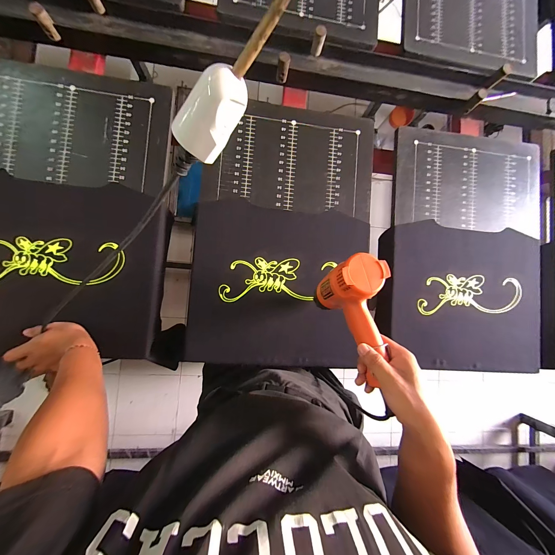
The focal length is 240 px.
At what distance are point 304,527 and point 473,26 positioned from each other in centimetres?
115.3

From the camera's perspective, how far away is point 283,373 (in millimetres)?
508

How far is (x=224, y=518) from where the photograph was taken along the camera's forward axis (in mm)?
203

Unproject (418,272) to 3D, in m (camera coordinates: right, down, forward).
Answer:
(0.346, -0.013, 0.600)

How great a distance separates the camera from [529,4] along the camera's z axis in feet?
2.34

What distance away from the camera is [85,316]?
1.584 ft

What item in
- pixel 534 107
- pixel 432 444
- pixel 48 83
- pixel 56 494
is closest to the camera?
pixel 56 494

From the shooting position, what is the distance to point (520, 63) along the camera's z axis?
687mm

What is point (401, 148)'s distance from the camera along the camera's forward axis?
2.016 feet

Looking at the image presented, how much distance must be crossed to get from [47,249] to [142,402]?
3.912 feet

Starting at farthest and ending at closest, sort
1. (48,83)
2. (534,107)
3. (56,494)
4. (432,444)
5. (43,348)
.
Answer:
(534,107) → (48,83) → (43,348) → (432,444) → (56,494)

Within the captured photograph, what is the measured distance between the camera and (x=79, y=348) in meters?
0.43

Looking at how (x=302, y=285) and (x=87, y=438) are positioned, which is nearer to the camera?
(x=87, y=438)

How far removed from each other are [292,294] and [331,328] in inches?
4.52

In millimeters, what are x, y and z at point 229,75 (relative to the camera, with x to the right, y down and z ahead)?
(-34, -144, 174)

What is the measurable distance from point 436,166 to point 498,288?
13.85 inches

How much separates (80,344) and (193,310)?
0.656 ft

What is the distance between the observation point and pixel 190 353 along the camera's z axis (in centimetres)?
50.5

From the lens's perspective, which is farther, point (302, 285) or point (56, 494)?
point (302, 285)

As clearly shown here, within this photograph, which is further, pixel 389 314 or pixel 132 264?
pixel 389 314

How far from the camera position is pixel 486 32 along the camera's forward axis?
0.69 m

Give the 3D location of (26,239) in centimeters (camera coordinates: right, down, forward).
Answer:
(-51.6, -7.8, 50.1)

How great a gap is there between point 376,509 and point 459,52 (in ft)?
3.33
